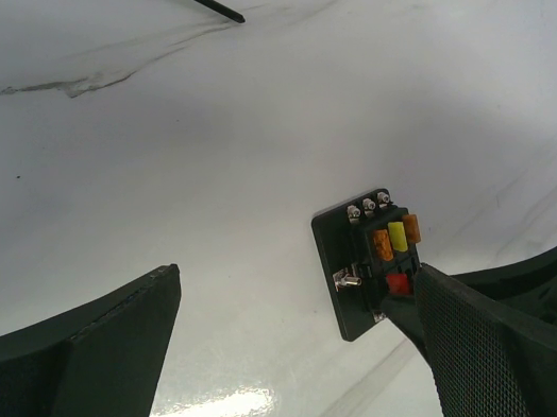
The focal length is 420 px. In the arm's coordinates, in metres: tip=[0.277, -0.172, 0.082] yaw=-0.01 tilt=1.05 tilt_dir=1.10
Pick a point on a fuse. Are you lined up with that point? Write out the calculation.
Fuse: pixel (380, 237)
Where the gripper would land, going straight down: (191, 257)
Offset right in the image ~ 0.112 m
Offset up in the image ~ 0.009 m
Image right, in the arm's axes = (cos(yaw), sin(yaw)) = (cos(-0.01), sin(-0.01)) = (1.000, -0.010)
Image up, in the arm's axes = (-sin(yaw), cos(yaw)) = (0.010, 1.000)
Move = offset right * image right + offset up * image up = 0.112 * (1.000, -0.010) + 0.009 * (0.010, 1.000) = (0.112, 0.008) m
New position = tip + move = (0.277, -0.172) + (0.112, 0.008) = (0.389, -0.164) m
Distance to move = sqrt(0.112**2 + 0.008**2) = 0.112 m
Lined up (within 0.02 m)? 0.112 >= 0.02, so no
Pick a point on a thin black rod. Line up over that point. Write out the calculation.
Thin black rod: pixel (215, 6)
Where the gripper would land, going straight down: (191, 257)
Offset right in the image ~ 0.010 m
Offset up in the image ~ 0.129 m
Image right, in the arm's axes = (cos(yaw), sin(yaw)) = (cos(-0.01), sin(-0.01)) = (1.000, -0.010)
Image up, in the arm's axes = (-sin(yaw), cos(yaw)) = (0.010, 1.000)
Move = offset right * image right + offset up * image up = 0.010 * (1.000, -0.010) + 0.129 * (0.010, 1.000) = (0.011, 0.129) m
New position = tip + move = (0.277, -0.172) + (0.011, 0.129) = (0.288, -0.043) m
Distance to move = sqrt(0.011**2 + 0.129**2) = 0.129 m
Lined up before moving (within 0.02 m)? 0.129 >= 0.02, so no
